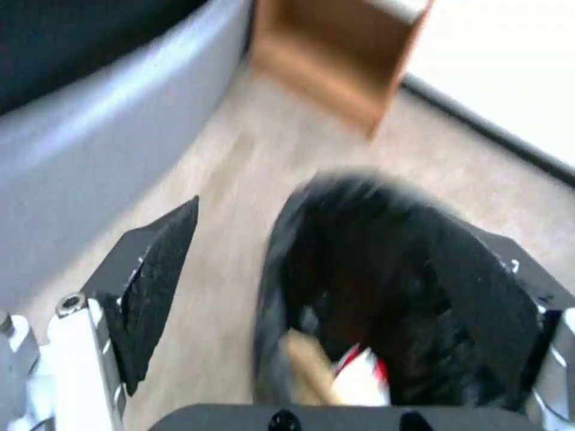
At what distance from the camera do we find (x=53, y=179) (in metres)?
0.387

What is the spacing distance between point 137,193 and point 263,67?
0.459 m

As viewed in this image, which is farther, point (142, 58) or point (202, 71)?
point (202, 71)

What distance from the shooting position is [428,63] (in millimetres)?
977

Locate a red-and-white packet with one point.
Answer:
(360, 373)

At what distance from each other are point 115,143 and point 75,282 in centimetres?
17.7

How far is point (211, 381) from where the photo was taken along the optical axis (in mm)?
441

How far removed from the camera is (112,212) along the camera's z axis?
518mm

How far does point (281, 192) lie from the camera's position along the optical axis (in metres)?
0.659

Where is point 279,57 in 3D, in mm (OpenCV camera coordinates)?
(-20, -327, 818)

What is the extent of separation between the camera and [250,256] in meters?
0.561

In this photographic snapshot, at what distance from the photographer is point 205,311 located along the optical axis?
49.1cm

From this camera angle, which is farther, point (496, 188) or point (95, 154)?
point (496, 188)

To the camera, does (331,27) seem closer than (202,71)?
No

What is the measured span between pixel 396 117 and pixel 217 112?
1.861 ft

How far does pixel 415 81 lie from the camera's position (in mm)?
1022

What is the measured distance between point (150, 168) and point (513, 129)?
1114mm

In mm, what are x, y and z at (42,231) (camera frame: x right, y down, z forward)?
(-342, 19, 407)
